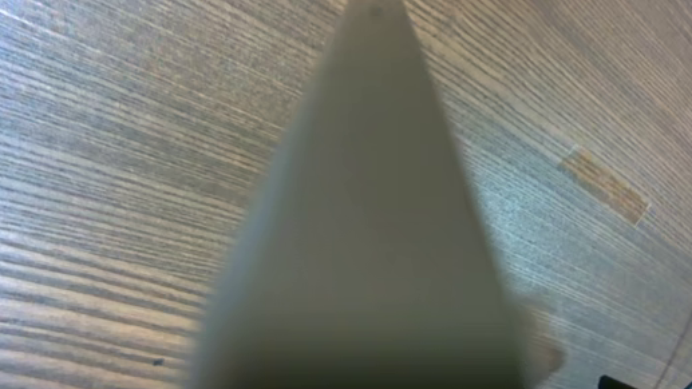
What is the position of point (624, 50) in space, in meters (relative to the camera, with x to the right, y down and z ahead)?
(0.149, -0.078, 0.220)

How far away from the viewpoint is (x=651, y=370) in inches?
12.84

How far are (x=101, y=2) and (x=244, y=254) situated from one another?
0.098m

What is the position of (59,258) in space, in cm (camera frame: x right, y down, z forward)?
(-9.8, 2.2, 15.5)

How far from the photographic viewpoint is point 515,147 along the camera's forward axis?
0.696ft

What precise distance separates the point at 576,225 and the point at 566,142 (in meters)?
0.054

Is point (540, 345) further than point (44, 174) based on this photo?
Yes

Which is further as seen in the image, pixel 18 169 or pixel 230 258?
pixel 230 258

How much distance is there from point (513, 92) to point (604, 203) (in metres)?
0.103

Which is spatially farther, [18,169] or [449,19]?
[449,19]

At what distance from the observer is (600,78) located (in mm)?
219

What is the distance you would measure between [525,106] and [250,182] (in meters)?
0.136

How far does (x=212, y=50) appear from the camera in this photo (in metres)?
0.152

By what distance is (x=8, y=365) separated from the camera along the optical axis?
0.525ft

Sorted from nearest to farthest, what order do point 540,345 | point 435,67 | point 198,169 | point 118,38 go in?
point 118,38
point 198,169
point 435,67
point 540,345

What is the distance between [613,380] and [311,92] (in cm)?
13.5

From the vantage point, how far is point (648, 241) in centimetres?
27.5

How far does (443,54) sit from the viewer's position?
0.602 feet

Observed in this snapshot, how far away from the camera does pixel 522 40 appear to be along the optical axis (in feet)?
0.642

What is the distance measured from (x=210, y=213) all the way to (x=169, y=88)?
4.7cm

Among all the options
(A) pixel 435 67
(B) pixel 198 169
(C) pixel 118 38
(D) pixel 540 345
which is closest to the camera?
(C) pixel 118 38

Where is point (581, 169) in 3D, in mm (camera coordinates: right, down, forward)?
(132, -14, 233)

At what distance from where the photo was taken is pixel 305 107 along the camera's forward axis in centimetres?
17.0
